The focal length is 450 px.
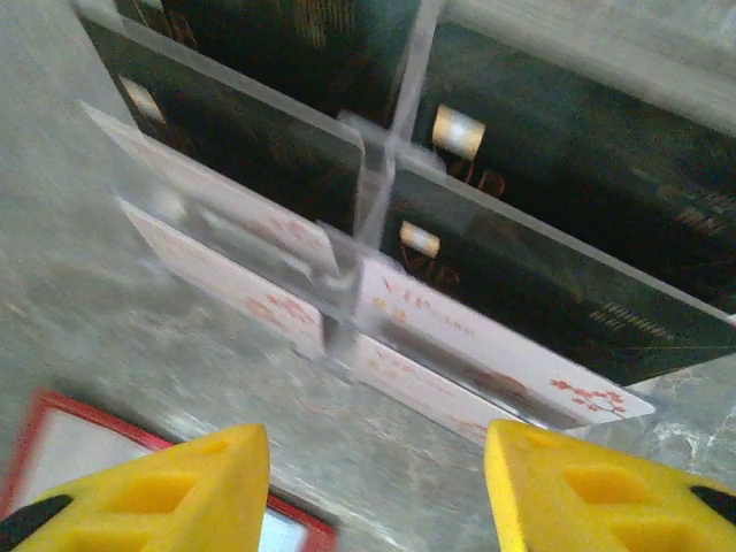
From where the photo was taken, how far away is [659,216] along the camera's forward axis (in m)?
0.090

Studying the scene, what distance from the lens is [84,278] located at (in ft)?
0.719

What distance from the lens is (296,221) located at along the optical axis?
126 millimetres

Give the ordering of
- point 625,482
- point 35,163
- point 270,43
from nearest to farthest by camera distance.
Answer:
point 625,482
point 270,43
point 35,163

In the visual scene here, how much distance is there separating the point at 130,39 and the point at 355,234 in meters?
0.077

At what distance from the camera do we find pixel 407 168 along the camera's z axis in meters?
0.101

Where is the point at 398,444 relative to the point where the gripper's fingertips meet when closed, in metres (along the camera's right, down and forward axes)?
(0.011, 0.040, 0.103)

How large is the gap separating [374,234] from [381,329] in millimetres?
45

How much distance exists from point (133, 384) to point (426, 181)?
18.7cm

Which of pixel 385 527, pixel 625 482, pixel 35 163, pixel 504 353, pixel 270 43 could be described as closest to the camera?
pixel 625 482

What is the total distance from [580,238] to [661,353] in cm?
3.7

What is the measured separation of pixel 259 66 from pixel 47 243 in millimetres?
173

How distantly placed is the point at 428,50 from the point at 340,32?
2.1 centimetres

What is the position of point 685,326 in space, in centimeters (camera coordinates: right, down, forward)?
(6.9, 1.2, 9.8)

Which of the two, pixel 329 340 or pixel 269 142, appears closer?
pixel 269 142

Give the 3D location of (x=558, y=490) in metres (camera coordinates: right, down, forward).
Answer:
(0.027, 0.031, 0.064)

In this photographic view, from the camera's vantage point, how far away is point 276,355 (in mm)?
205

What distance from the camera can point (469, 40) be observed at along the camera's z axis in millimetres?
80

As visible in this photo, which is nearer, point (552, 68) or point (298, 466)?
point (552, 68)

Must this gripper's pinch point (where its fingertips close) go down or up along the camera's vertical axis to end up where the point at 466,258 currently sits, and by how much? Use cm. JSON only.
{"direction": "up", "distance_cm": 3.9}

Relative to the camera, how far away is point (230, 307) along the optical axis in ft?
0.682

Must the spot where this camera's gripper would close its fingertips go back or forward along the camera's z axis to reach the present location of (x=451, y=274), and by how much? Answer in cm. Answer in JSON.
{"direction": "forward", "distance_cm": 3.6}

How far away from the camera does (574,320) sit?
0.118m

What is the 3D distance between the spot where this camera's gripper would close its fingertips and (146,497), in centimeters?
4.3

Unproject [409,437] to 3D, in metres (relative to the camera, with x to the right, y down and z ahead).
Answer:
(0.016, 0.072, 0.196)

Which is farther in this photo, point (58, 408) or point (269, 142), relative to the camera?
point (58, 408)

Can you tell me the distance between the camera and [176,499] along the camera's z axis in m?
0.070
